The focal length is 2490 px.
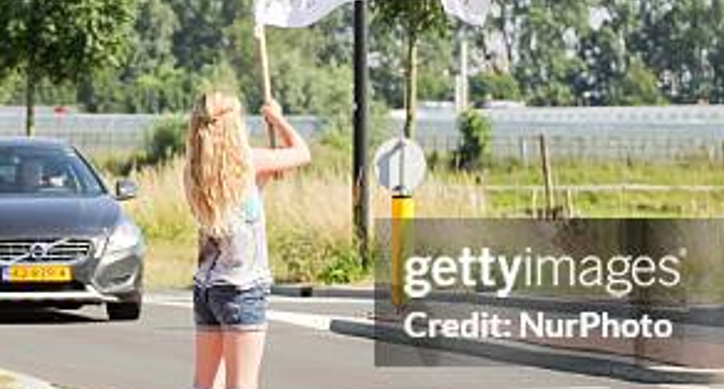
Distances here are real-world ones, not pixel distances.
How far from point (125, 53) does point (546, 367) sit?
23.4 m

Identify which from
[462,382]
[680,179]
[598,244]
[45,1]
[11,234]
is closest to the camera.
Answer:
[462,382]

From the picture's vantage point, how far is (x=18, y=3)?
41070 mm

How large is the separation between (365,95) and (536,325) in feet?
21.3

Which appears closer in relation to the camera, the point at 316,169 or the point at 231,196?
the point at 231,196

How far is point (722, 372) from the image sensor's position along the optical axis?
727 inches

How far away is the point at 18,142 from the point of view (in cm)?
2392

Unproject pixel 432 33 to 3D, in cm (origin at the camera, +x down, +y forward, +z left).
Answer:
(-234, 3622, -102)

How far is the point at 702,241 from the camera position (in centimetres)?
2663

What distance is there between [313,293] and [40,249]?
6.92 meters

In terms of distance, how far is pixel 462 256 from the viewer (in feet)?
96.7

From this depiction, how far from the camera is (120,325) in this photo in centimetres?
2322

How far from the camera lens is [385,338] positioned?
22.3m

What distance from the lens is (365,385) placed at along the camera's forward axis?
18.3 metres

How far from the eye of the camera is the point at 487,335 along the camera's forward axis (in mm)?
22040

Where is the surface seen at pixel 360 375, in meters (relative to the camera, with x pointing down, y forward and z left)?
(1.39, 19.16, 0.01)

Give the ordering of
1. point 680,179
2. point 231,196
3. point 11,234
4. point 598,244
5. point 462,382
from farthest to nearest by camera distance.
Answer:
point 680,179 > point 598,244 > point 11,234 > point 462,382 > point 231,196

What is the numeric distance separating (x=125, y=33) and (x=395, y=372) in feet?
77.6

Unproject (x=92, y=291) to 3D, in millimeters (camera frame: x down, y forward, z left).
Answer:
(871, 22360, 2418)

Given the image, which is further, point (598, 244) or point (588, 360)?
point (598, 244)

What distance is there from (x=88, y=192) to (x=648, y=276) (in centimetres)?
654

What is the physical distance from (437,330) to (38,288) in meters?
3.58

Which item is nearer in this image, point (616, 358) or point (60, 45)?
point (616, 358)
